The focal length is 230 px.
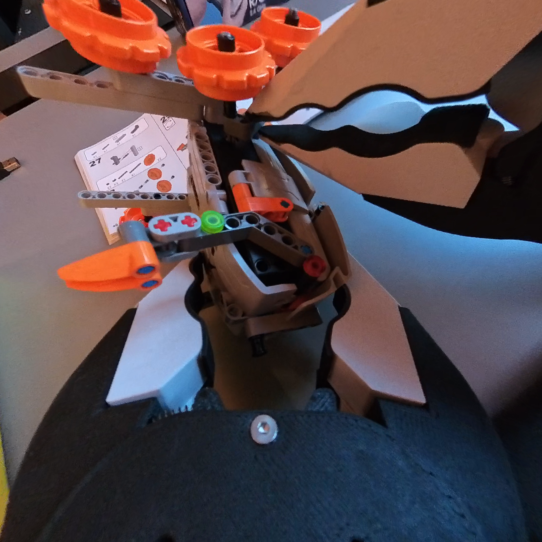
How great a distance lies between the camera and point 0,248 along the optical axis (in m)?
0.20

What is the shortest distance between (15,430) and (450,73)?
0.28 metres

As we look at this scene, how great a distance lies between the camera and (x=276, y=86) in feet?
0.31

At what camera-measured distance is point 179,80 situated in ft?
0.34

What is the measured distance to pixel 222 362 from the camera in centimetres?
14.7

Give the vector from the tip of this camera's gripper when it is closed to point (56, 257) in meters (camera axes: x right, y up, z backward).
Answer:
(-0.182, -0.003, -0.041)

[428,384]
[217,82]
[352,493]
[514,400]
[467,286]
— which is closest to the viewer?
[352,493]

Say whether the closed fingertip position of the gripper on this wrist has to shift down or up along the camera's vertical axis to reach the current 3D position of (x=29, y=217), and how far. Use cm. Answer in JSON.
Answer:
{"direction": "up", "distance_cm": 3.6}

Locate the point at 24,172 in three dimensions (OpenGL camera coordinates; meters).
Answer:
(-0.258, 0.103, -0.238)

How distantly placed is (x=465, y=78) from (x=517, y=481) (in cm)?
15.6

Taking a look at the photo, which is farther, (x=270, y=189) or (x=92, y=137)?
(x=92, y=137)

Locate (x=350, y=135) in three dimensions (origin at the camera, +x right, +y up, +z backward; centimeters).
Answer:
(3.5, 5.9, -10.0)

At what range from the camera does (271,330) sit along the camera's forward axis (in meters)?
0.10

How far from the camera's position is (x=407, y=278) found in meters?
0.15

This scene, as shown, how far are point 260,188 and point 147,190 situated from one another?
155mm

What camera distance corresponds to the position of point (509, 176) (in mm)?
75

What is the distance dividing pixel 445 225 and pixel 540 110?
0.04m

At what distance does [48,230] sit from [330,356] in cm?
26.5

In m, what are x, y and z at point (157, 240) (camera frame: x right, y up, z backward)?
(-0.034, 0.009, -0.068)

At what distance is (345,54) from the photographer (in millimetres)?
73

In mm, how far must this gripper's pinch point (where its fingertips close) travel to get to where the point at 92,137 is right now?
249

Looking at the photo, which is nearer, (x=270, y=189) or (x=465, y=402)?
(x=465, y=402)

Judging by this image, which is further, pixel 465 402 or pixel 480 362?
pixel 480 362

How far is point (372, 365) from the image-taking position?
0.221 feet

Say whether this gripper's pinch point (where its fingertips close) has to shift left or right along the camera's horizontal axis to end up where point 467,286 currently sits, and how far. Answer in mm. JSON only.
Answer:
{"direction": "right", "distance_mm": 126}

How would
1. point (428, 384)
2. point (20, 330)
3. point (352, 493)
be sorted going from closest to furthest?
point (352, 493)
point (428, 384)
point (20, 330)

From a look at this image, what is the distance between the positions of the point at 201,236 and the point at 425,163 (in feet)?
0.28
